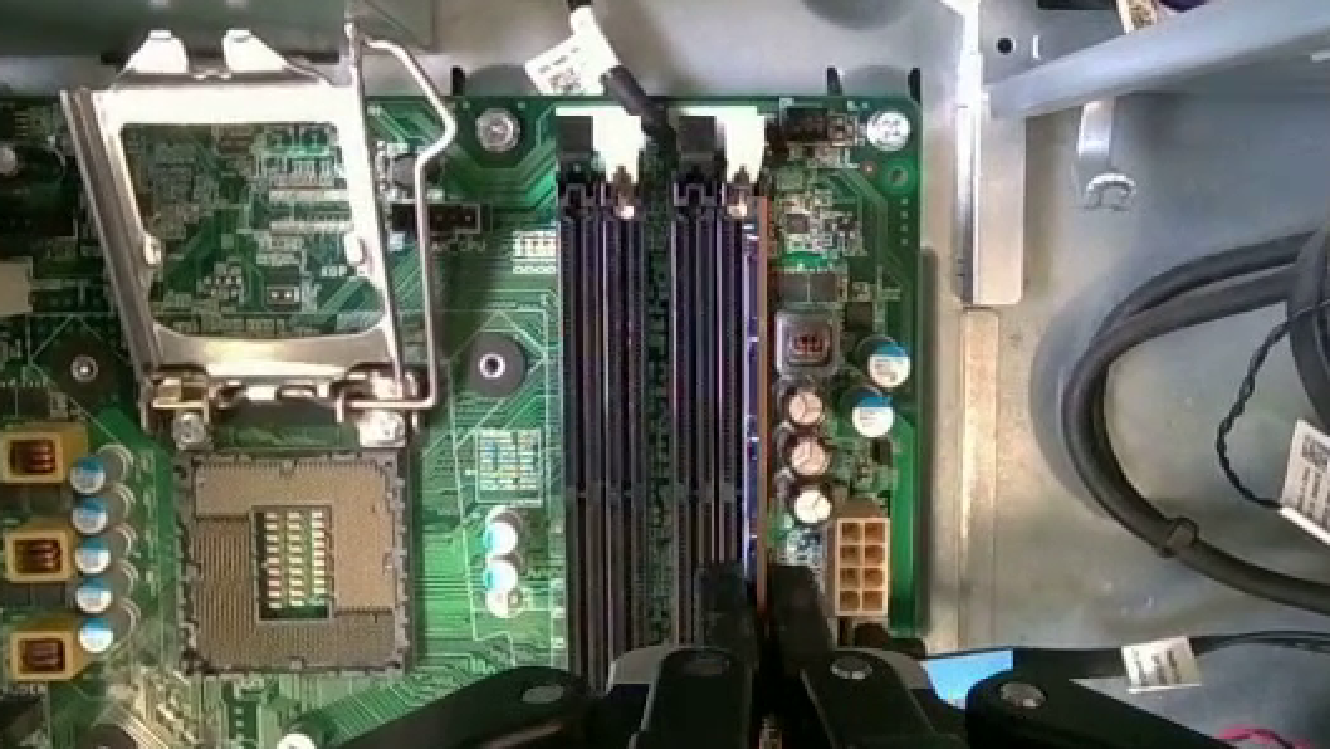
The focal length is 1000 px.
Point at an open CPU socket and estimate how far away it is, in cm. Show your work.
Location: (287, 554)
Opposite edges: (187, 561), (403, 561)
Size in pixels = 403 - 187 = 216 px
Real size ≈ 4.0 cm
Distance = focal length × real size / size in pixels = 1000 × 4.0 / 216 = 18.5 cm
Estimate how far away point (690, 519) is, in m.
0.182
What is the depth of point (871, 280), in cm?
18.7
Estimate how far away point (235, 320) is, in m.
0.182
